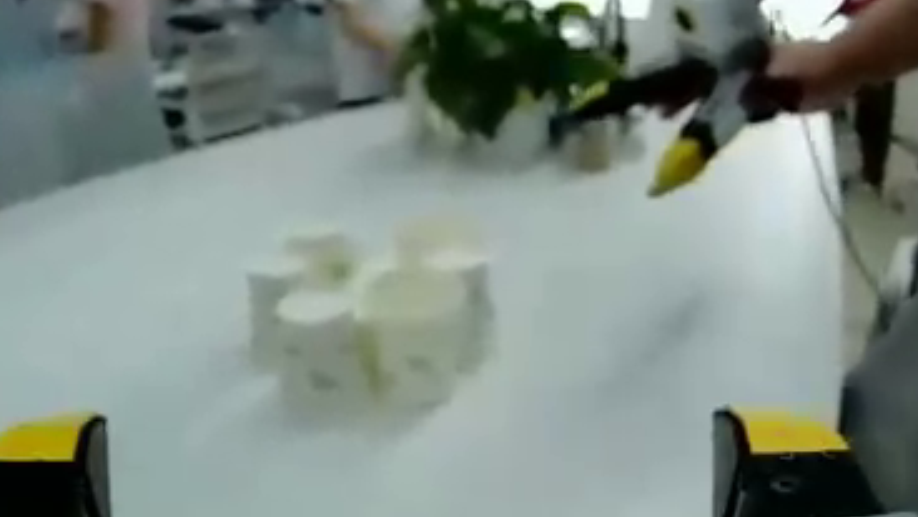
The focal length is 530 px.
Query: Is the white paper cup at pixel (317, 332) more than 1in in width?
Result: Yep
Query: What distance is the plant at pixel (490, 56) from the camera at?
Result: Around 32in
